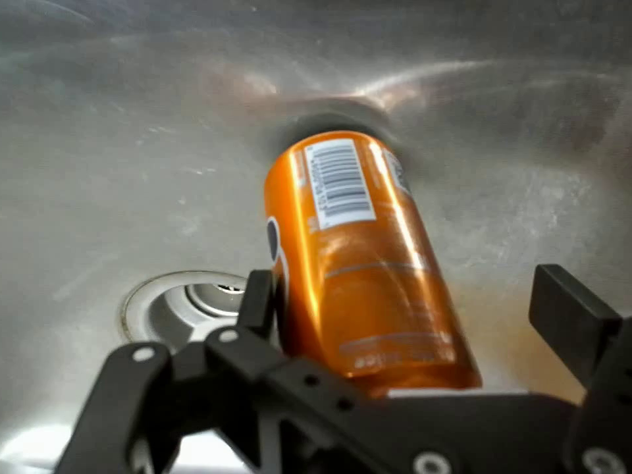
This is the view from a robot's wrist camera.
How far is pixel (311, 40) from where the picture was taken? Answer: 6.5 in
Please report the distance between the lens and the orange can at (361, 263). Answer: 5.5 in
Which of pixel (549, 112) and pixel (539, 355) is at the front, depth-wise? Answer: pixel (549, 112)
Tell me if pixel (41, 435) is nearer to the camera than 9.7 in. Write 1 for yes and 0 for no. Answer: 0
Depth order question: does pixel (472, 69) come after pixel (85, 286) going away from the camera? Write 1 for yes and 0 for no. Answer: 0
At what distance from the camera does pixel (210, 70) appear? Answer: 6.9 in
